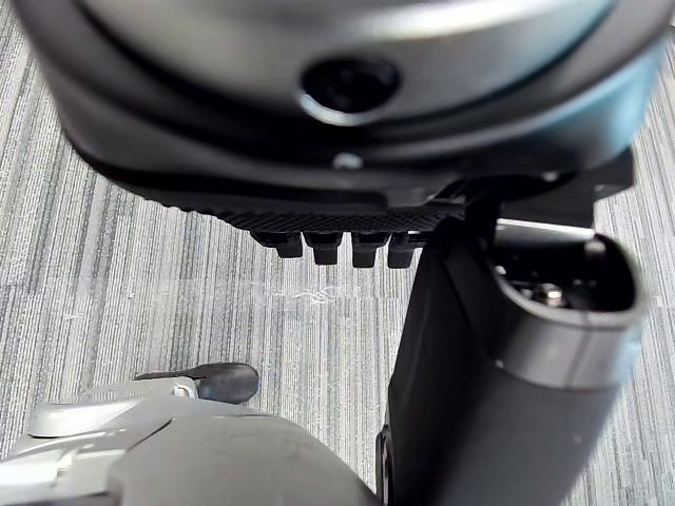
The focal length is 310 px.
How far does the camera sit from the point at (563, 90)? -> Approximately 4.0cm
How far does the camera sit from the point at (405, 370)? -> Approximately 6.2cm
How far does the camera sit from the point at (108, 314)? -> Approximately 53.3cm
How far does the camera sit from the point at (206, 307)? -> Approximately 55.7cm
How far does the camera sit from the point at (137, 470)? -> Approximately 8.0cm
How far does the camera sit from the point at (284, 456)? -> Approximately 8.6cm
